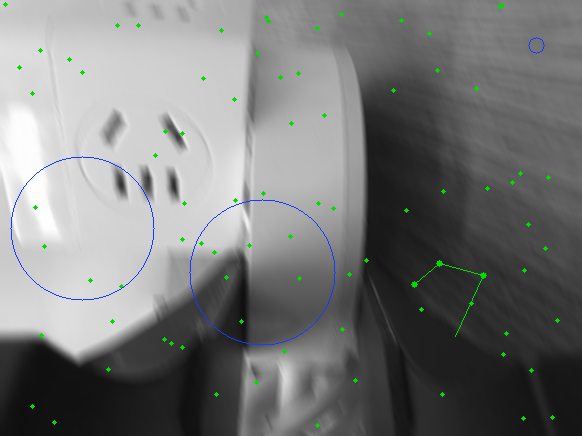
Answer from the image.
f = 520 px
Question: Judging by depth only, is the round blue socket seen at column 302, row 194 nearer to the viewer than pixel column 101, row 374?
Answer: No.

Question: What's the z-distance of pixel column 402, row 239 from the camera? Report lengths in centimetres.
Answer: 15.6

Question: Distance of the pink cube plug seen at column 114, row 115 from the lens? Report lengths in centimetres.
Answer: 11.6

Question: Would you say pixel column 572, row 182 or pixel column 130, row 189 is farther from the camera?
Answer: pixel column 130, row 189

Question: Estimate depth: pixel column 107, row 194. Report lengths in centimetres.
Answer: 12.6

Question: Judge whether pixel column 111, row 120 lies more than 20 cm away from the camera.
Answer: No.

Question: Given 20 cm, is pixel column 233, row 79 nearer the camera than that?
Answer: Yes.

